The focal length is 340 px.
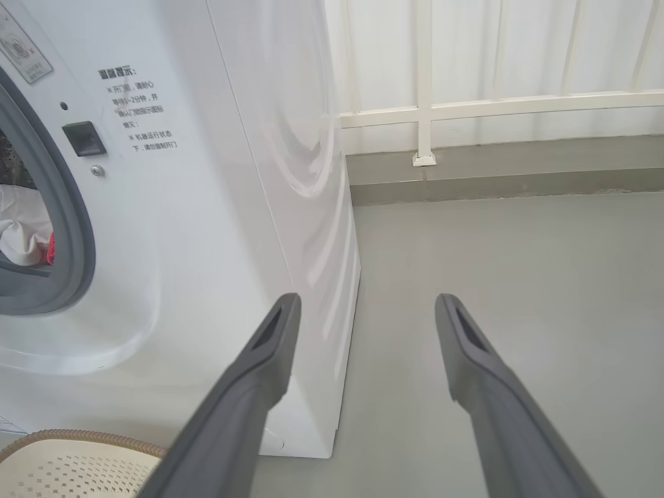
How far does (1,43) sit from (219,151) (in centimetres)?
14.6

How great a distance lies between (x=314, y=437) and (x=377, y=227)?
681 mm

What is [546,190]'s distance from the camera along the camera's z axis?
986 mm

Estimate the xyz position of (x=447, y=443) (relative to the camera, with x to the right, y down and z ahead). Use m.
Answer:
(0.171, 0.288, 0.468)

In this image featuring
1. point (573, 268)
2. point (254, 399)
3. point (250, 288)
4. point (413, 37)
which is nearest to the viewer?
point (254, 399)

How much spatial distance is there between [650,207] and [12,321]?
4.391 ft

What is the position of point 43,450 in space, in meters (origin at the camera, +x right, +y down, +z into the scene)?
(-0.386, 0.268, 0.439)

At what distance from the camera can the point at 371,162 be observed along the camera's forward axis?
1.216 metres

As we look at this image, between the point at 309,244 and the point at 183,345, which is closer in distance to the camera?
the point at 183,345

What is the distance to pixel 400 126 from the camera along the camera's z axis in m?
1.189

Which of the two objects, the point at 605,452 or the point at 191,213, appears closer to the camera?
the point at 191,213

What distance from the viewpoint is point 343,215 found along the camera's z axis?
23.95 inches

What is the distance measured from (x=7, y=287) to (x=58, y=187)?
216 mm

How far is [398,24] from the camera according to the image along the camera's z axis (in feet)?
3.340

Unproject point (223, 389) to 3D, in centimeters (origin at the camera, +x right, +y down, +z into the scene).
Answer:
(-2.4, 3.0, 7.2)

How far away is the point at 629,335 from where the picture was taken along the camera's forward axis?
1.820 feet

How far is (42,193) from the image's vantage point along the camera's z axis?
0.273 metres

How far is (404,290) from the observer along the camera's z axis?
75.8cm

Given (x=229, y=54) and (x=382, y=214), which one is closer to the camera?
(x=229, y=54)

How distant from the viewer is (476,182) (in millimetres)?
1018

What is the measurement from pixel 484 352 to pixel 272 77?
30.4cm

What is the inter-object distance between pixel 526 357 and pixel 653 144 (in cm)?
99.1

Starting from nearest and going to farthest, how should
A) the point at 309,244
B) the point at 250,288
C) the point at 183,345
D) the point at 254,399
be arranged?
the point at 254,399
the point at 250,288
the point at 183,345
the point at 309,244
